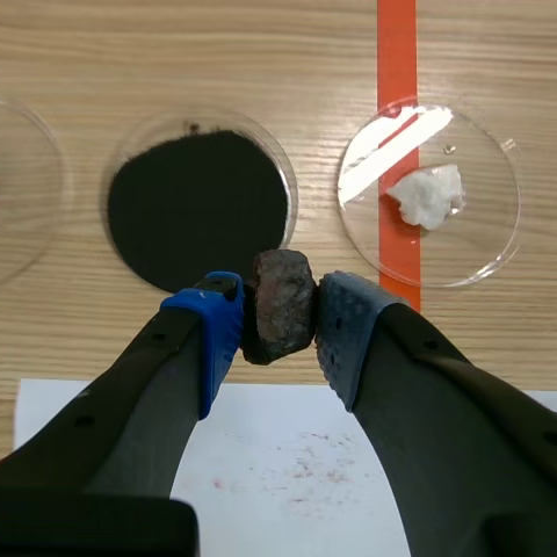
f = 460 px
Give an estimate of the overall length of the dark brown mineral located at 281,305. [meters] 0.032 m.
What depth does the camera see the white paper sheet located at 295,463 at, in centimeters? 20.1 cm.
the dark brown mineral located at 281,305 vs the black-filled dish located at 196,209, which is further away The black-filled dish.
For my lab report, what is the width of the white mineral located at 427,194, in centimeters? 3.2 cm.
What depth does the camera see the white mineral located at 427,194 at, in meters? 0.204 m.
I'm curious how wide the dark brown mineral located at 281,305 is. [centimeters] 2.0 cm.
